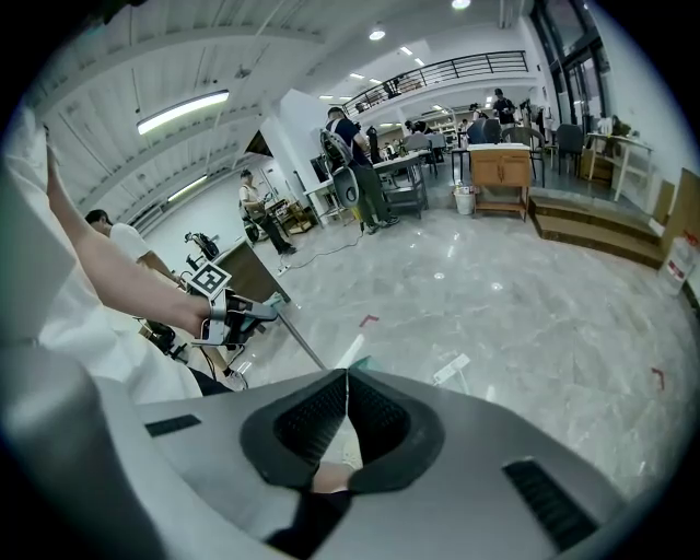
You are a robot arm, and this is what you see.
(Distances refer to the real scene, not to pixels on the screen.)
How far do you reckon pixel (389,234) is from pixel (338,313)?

Roughly 119.8 centimeters.

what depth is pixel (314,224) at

It's about 354.8 centimeters away.

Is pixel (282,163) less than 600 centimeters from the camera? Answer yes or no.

Yes.

